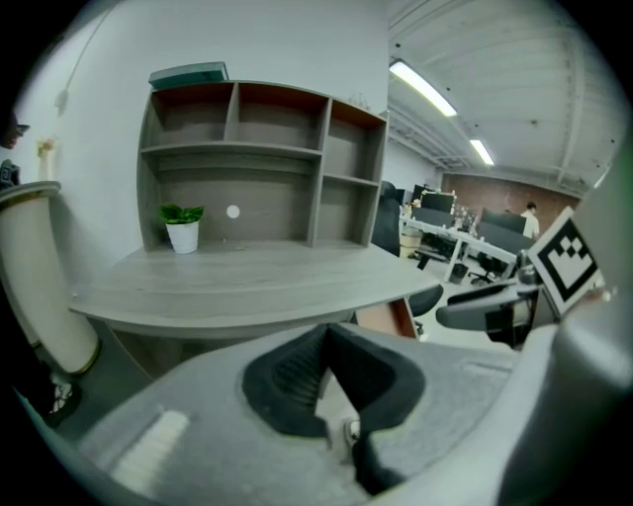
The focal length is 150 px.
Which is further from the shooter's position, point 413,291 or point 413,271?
point 413,271

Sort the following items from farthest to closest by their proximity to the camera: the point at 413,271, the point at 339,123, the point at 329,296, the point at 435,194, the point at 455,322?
the point at 435,194
the point at 339,123
the point at 413,271
the point at 329,296
the point at 455,322

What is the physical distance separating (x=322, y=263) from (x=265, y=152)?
42.5cm

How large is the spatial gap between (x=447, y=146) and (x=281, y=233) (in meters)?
4.642

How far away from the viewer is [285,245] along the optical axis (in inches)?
22.26

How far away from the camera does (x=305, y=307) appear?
262mm

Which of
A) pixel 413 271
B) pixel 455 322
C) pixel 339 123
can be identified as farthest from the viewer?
pixel 339 123

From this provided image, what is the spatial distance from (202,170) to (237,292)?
1.621 ft

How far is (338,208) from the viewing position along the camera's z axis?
0.675m

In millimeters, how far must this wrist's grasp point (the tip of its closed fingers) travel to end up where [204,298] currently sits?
268

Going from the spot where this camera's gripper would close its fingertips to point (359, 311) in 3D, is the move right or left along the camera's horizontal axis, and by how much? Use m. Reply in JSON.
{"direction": "right", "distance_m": 0.100}

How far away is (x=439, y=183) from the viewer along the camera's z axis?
424.4 centimetres

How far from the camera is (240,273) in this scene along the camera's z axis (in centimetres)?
34.1

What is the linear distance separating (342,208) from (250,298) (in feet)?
1.844

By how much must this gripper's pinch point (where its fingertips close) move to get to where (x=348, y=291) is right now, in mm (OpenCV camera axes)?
(50, 38, 217)

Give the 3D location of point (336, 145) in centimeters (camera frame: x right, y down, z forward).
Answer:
(5.9, -45.0, 56.1)

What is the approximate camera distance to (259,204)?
21.67 inches

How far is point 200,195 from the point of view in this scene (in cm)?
45.5

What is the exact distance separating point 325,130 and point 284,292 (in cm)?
50.7

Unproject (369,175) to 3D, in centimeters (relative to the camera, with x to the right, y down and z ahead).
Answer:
(20.6, -33.5, 60.7)

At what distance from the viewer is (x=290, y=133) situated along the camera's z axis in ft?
1.589

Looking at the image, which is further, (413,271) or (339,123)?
(339,123)

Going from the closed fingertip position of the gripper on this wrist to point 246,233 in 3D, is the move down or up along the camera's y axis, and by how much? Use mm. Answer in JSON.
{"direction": "up", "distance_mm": 123}

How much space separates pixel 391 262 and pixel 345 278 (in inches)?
9.39

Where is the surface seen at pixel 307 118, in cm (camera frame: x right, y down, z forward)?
(-6.3, -52.9, 47.8)

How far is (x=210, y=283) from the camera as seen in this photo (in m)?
0.281
